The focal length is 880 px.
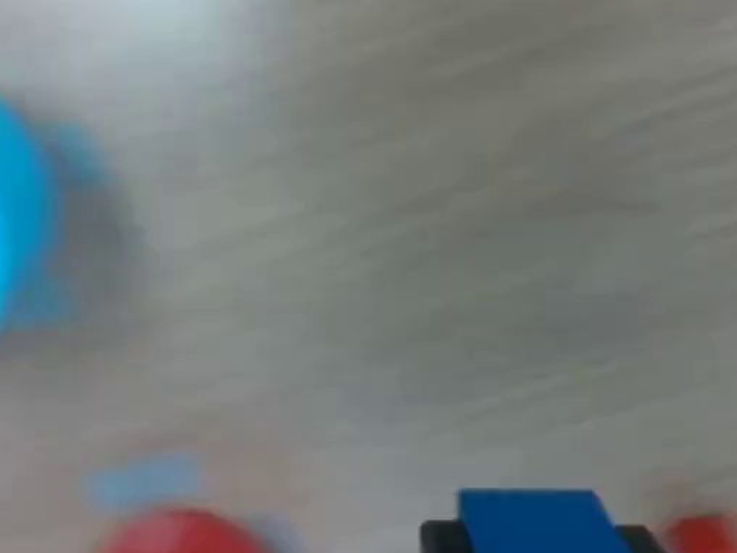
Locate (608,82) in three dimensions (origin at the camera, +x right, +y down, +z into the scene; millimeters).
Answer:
(83, -68, 310)

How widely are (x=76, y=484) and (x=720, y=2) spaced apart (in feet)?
0.987

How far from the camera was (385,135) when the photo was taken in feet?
1.042

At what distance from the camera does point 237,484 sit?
35.9 centimetres

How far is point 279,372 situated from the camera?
1.131ft

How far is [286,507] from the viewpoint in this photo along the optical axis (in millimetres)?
361

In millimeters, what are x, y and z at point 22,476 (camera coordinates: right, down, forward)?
(-140, 81, 361)

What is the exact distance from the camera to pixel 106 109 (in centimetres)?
31.8

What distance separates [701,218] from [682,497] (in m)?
0.112

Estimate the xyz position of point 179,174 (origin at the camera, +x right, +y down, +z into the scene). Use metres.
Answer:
(-0.069, -0.037, 0.324)

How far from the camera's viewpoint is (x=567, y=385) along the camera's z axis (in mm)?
342

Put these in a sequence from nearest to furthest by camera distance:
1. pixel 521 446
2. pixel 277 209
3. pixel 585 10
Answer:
1. pixel 585 10
2. pixel 277 209
3. pixel 521 446

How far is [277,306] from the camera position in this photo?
33.7cm

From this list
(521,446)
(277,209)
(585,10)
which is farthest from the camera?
(521,446)

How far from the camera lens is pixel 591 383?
1.120 feet

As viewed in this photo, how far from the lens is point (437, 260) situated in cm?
33.0

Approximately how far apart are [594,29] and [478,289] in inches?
3.93

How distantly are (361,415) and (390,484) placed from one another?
32mm

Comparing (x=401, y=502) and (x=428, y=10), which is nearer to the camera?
(x=428, y=10)

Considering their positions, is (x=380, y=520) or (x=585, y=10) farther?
(x=380, y=520)

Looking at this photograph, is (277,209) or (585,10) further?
(277,209)

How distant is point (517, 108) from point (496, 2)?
3.7 cm

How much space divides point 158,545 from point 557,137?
0.209 m
